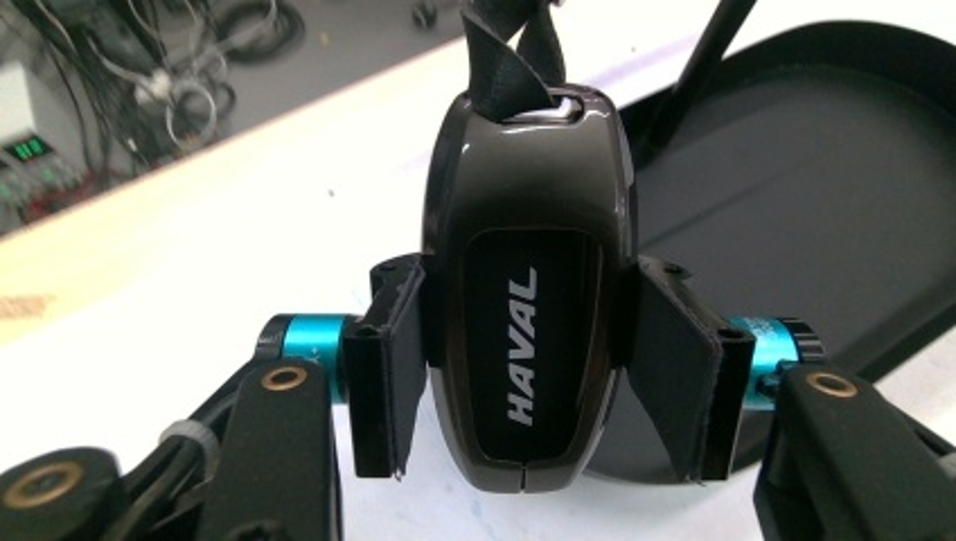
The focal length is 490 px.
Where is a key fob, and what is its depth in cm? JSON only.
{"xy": [526, 235], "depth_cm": 8.1}
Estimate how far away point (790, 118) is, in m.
0.266
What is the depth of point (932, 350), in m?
0.213
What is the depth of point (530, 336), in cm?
8.7
